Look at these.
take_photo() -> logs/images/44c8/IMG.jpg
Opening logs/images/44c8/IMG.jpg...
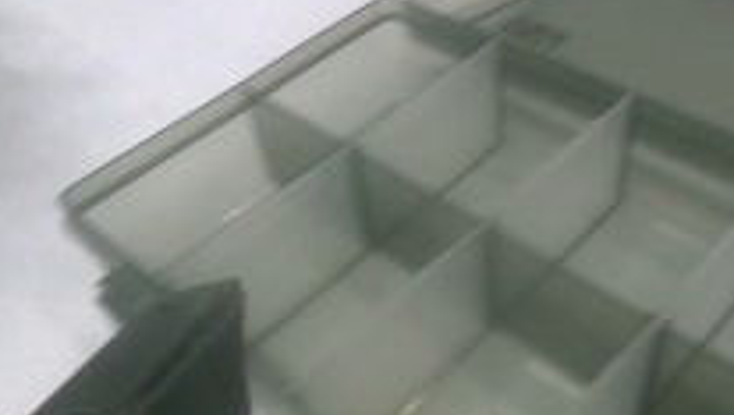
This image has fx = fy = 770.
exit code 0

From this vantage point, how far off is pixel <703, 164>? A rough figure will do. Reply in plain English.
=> That's 8 inches.
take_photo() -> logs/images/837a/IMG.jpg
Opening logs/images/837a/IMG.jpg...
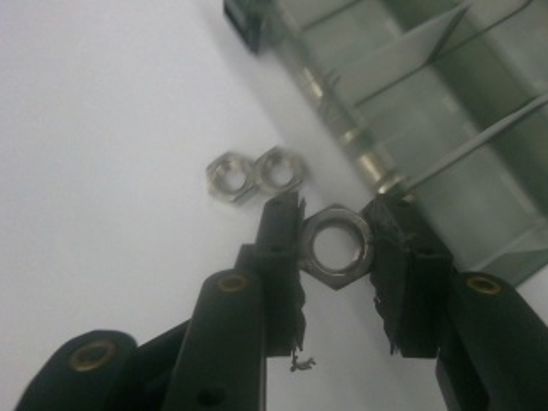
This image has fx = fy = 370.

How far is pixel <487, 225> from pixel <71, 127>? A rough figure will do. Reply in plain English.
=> It's about 8 inches.
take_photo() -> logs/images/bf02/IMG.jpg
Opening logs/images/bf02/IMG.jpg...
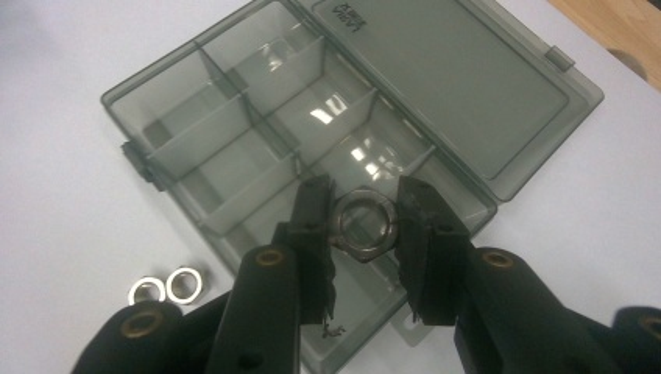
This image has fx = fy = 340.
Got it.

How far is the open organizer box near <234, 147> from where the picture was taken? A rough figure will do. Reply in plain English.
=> Estimated at 9 inches.
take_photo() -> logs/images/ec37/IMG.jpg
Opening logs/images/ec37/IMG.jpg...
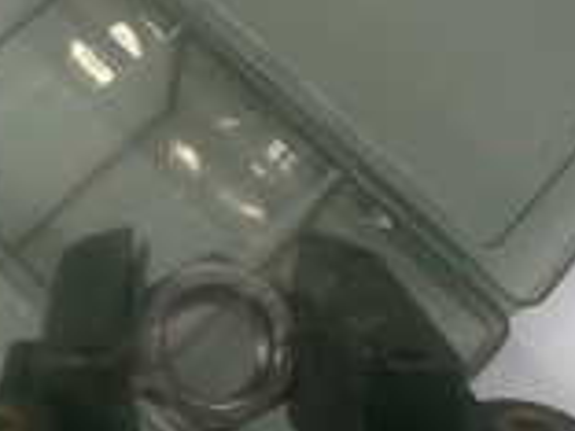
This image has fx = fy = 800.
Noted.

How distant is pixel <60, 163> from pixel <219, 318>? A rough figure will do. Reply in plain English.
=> Looks like 4 inches.
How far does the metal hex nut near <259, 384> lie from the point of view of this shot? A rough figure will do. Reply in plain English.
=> Roughly 4 inches from the viewpoint.
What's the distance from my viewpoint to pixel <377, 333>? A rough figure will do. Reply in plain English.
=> The camera is 3 inches from pixel <377, 333>.
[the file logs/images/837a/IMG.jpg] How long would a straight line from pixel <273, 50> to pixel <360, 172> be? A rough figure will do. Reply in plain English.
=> Somewhere around 3 inches.
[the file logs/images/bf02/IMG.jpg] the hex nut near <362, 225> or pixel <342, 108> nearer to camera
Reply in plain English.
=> Closer: the hex nut near <362, 225>
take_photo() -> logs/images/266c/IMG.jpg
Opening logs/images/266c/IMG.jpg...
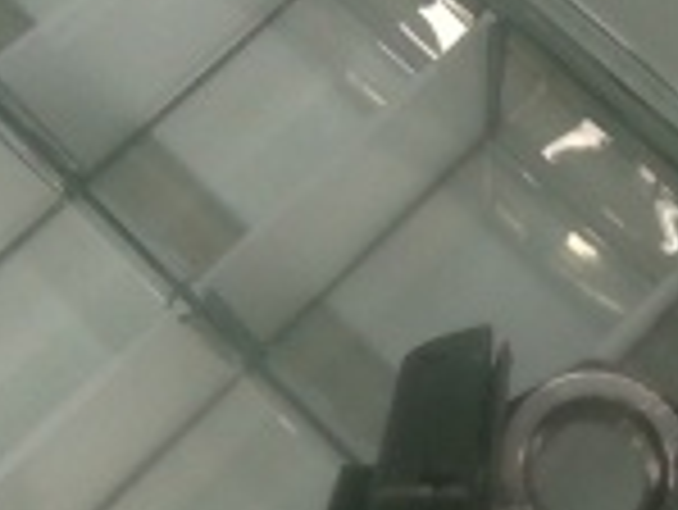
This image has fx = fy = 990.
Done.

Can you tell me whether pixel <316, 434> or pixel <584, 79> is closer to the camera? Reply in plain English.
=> Pixel <584, 79> is closest.
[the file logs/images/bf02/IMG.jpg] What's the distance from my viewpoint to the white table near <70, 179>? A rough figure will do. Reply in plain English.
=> Maybe 9 inches.
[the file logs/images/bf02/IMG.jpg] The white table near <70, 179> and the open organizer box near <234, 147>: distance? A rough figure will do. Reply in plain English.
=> Somewhere around 4 inches.
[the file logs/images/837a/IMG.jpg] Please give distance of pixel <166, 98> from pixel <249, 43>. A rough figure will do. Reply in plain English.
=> It comes to 2 inches.
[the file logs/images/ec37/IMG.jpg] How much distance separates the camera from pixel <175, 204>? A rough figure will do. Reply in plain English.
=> Depth: 8 inches.
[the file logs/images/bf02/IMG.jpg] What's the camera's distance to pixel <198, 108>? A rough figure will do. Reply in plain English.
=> The camera is 9 inches from pixel <198, 108>.
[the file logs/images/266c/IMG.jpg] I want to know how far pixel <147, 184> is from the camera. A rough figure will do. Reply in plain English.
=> About 8 inches from the camera.
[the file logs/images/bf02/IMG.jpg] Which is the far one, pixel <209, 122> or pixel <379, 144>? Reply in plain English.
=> Pixel <379, 144>, by depth.
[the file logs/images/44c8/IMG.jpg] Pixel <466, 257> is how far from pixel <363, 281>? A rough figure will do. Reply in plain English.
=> They're about 2 inches apart.
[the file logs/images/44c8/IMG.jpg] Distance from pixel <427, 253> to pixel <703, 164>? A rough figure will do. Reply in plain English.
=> Best guess: 3 inches.
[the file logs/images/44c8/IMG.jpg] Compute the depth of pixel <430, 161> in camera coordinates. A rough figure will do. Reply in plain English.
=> 10 inches.
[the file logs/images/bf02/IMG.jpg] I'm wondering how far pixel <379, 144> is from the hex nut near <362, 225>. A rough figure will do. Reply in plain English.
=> Roughly 5 inches.
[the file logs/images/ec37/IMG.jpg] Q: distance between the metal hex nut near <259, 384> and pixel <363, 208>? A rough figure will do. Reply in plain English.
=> Roughly 3 inches.
